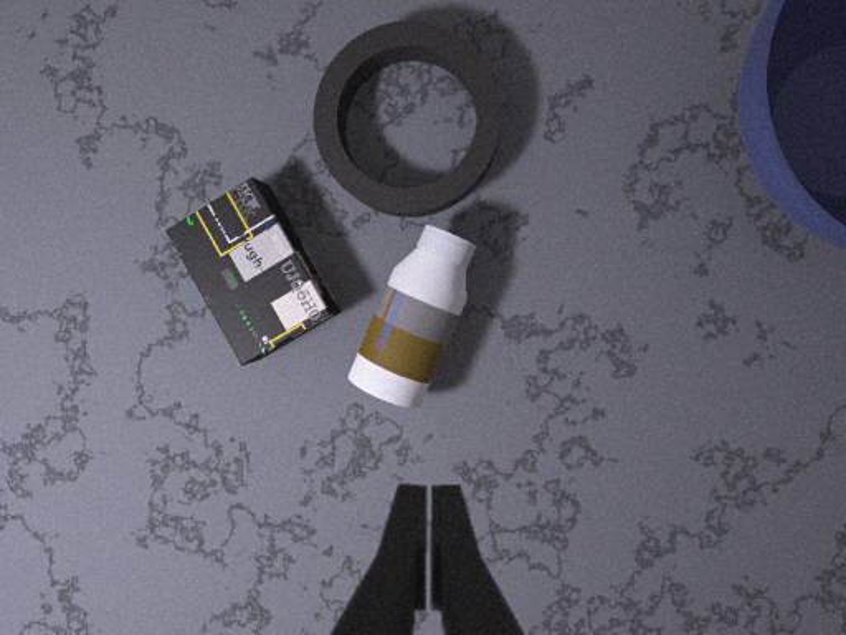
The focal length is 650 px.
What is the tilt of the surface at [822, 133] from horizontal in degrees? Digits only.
0
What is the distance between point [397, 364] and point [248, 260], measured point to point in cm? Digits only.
10.1
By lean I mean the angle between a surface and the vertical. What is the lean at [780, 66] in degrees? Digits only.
46
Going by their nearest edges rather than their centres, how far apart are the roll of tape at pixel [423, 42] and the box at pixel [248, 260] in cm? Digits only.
3.7
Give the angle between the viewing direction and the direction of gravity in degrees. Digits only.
6
